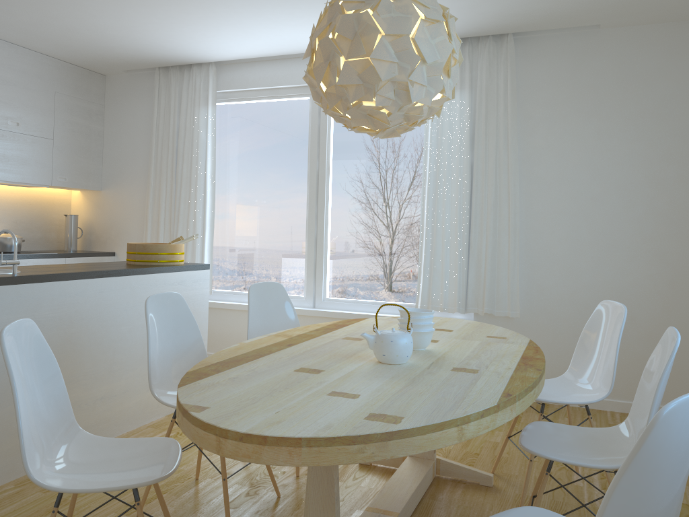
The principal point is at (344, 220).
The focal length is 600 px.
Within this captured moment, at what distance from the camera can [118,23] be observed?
174 inches

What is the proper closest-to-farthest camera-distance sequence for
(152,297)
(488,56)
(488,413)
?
(488,413) < (152,297) < (488,56)

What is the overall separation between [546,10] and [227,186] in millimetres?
3061

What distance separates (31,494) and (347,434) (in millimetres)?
2012

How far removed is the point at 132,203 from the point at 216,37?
6.48ft

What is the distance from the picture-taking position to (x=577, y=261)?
168 inches

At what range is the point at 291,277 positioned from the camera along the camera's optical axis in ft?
17.1

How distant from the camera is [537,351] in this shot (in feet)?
8.04

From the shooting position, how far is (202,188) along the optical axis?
5.43 meters

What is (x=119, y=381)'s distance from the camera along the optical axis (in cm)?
340

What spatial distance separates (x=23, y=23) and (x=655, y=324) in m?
5.07

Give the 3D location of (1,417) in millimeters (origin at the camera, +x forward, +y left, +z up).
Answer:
(2705, 1560, -893)

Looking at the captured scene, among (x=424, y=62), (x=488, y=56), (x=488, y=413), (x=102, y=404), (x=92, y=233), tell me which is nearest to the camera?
(x=488, y=413)

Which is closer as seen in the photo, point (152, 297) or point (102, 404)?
point (152, 297)

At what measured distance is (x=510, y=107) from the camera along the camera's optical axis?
4.41m

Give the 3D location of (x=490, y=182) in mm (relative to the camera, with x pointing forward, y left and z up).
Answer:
(4437, -1090, 289)

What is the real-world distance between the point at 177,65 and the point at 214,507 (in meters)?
4.15

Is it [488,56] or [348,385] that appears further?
[488,56]

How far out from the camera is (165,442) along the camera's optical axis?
199 cm

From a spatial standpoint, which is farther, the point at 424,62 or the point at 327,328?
the point at 327,328

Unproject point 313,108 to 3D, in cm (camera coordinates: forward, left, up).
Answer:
(515, 26, 97)

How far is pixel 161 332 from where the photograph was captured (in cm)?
263

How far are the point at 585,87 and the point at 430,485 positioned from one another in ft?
9.74
